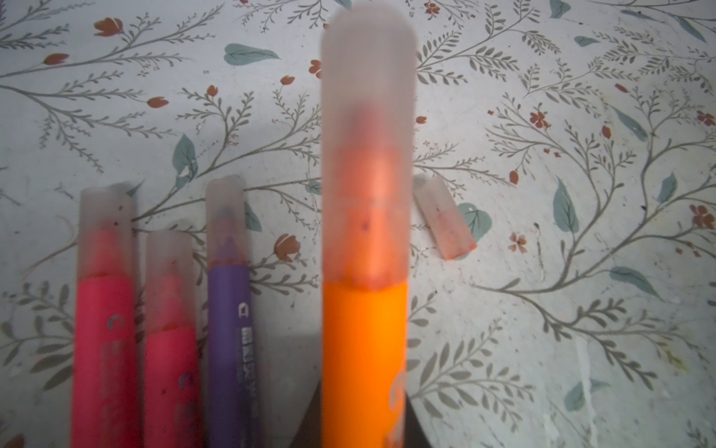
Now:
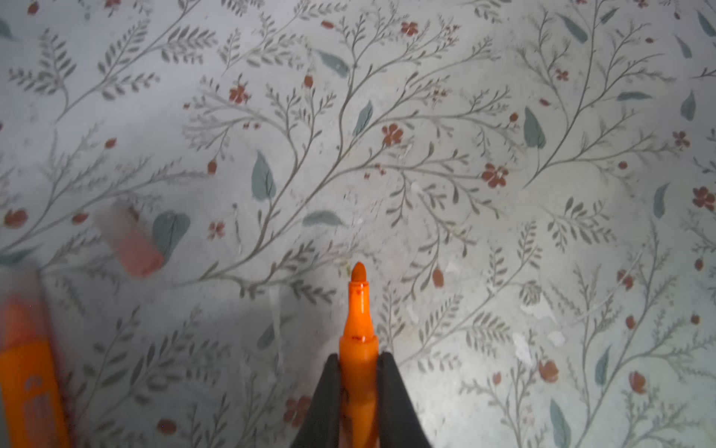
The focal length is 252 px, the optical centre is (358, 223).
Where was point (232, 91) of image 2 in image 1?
[532, 114]
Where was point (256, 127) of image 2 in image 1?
[557, 155]
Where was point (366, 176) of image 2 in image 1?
[678, 250]
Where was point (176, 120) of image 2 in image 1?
[481, 121]
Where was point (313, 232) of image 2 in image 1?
[622, 289]
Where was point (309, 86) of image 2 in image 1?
[607, 137]
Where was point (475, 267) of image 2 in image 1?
out of view
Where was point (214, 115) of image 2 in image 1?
[516, 130]
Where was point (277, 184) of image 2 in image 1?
[580, 220]
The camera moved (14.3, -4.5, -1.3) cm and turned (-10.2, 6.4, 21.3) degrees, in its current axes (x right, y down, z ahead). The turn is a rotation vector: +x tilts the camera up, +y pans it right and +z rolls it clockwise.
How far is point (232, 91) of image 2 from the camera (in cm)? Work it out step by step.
Same point in image 1: (532, 114)
Lens distortion: small, but non-square pixels can throw off triangulation
Depth: about 16.8 cm
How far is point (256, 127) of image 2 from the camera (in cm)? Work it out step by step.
Same point in image 1: (557, 155)
Lens distortion: small
Corrected for the turn = (557, 155) rotated by (10.2, -6.4, -21.3) degrees = (485, 46)
Parallax in x = 485 - 256 = 229 px
Pixels from centre = 485 - 358 = 127 px
Depth = (focal length * move right - pixels from centre * move ahead) / parallax = (252 * 14.3 - 127 * (-1.3)) / 229 = (3603.6 - (-165.1)) / 229 = 3768.7 / 229 = 16.5 cm
